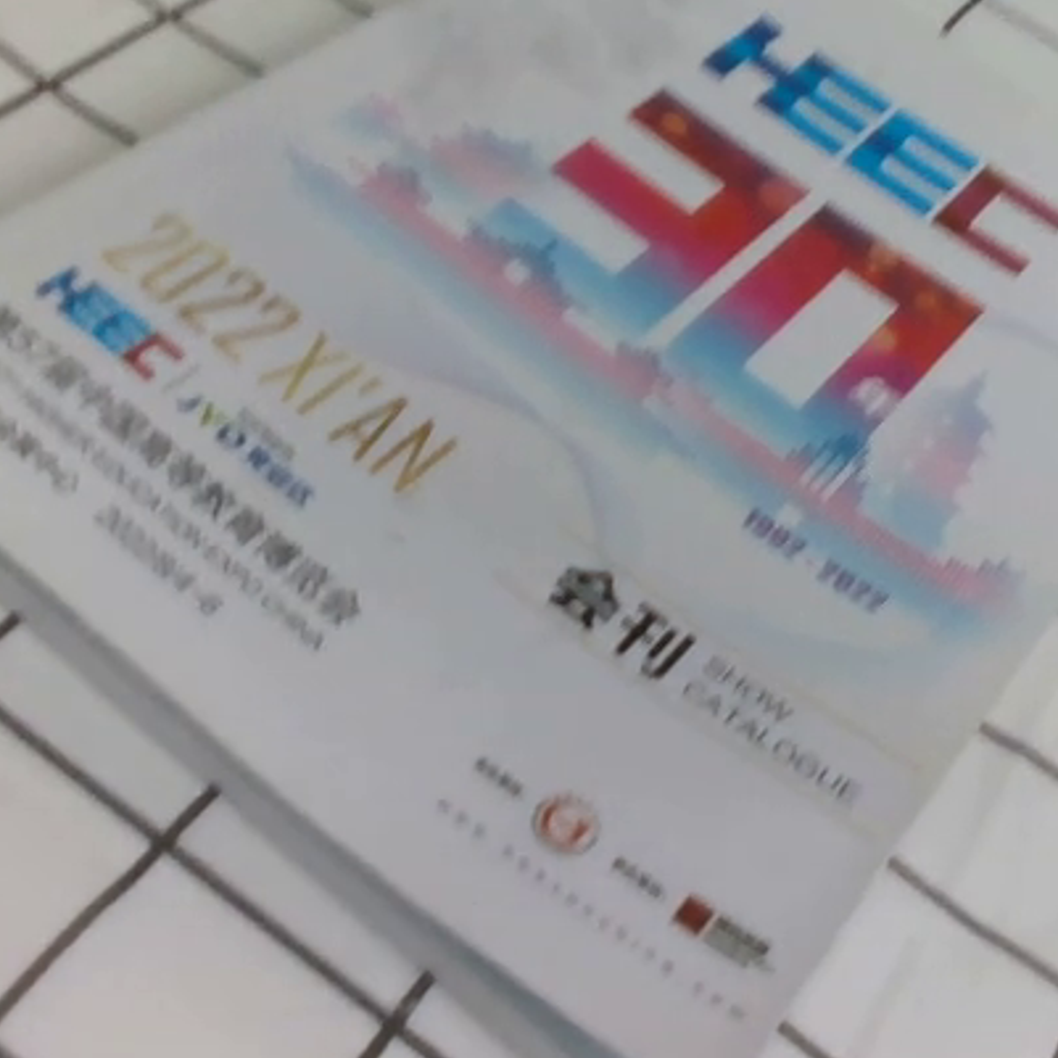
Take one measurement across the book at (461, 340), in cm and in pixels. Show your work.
Actual size ≈ 20.8 cm
Edge pixels: (162, 135), (991, 703)
Size in pixels = √((991 − 162)² + (703 − 135)²) = 1005 px
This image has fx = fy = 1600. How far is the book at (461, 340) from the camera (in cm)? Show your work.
Depth = focal length × actual size ÷ size in pixels = 1600 × 20.8 ÷ 1005 = 33.1 cm
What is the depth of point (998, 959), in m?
0.289
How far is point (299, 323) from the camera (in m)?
0.325
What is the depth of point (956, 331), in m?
0.377
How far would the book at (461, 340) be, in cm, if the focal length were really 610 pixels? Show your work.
Depth = focal length × actual size ÷ size in pixels = 610 × 20.8 ÷ 1005 = 12.6 cm
